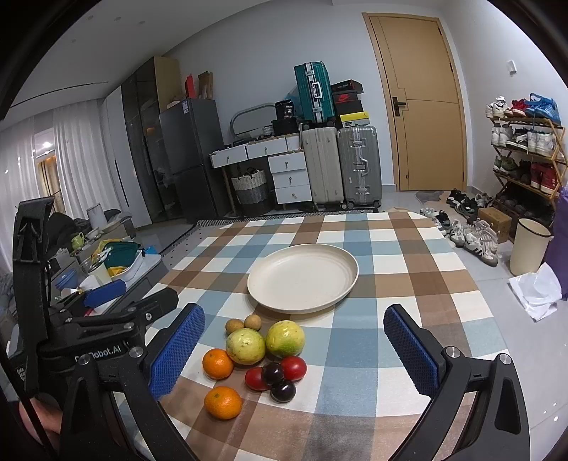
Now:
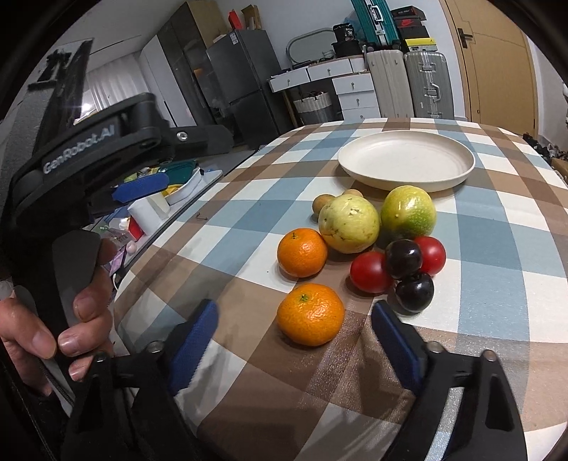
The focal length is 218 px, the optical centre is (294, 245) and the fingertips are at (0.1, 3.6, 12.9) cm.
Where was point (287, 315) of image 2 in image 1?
[208, 404]
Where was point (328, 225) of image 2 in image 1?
[230, 351]
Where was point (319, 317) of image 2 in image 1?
[225, 405]
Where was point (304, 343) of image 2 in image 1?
[220, 418]
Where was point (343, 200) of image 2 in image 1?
[239, 335]
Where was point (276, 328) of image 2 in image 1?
[205, 409]
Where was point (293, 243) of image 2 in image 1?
[210, 360]
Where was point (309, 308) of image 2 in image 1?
[219, 401]
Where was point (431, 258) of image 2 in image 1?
[292, 372]
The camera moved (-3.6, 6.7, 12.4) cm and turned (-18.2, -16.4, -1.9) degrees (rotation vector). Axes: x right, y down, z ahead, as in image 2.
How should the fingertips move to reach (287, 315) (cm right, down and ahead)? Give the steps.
In image 1: (208, 404)
Lens distortion: too large to triangulate
Depth ≈ 14.5 cm
Right of the camera ≈ -0.5 cm
Down from the camera ≈ 4.9 cm
Offset = (right, down, depth) − fingertips = (-0.5, 4.9, 14.5) − (0.1, 3.6, 12.9) = (-0.6, 1.3, 1.6) cm
Would closing now pinch that exact spot? maybe
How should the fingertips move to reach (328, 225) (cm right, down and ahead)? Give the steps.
In image 1: (230, 351)
Lens distortion: too large to triangulate
Depth ≈ 18.5 cm
Right of the camera = (x − centre x) × depth / focal length = (328 − 294) × 18.5 / 218 = 2.9 cm
Down from the camera = (y − centre y) × depth / focal length = (225 − 245) × 18.5 / 218 = -1.7 cm
Offset = (right, down, depth) − fingertips = (2.9, -1.7, 18.5) − (0.1, 3.6, 12.9) = (2.8, -5.3, 5.6) cm
Would closing now pinch that exact spot? no
